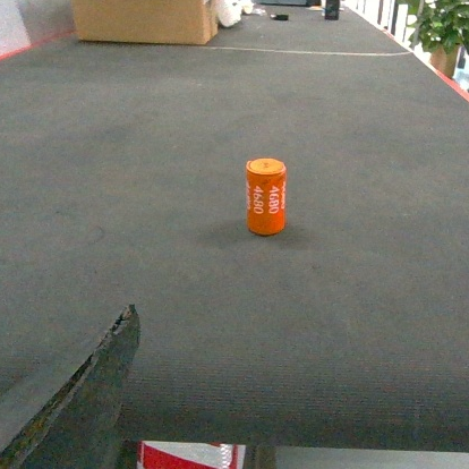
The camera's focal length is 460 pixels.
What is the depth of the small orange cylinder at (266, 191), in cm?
53.3
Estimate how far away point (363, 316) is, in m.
0.42
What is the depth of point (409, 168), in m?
0.73
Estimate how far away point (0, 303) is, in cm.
42.4
